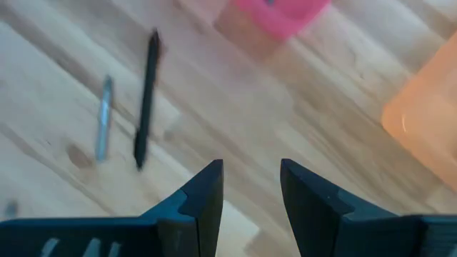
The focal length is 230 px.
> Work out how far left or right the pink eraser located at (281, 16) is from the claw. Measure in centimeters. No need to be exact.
Right: 4 centimeters
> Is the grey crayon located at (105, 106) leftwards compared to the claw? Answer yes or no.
Yes
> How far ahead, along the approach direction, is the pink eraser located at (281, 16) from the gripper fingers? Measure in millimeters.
165 millimeters
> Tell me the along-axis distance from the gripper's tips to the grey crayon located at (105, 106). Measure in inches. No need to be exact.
6 inches
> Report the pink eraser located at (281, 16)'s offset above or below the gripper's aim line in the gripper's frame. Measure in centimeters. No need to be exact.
Up: 8 centimeters
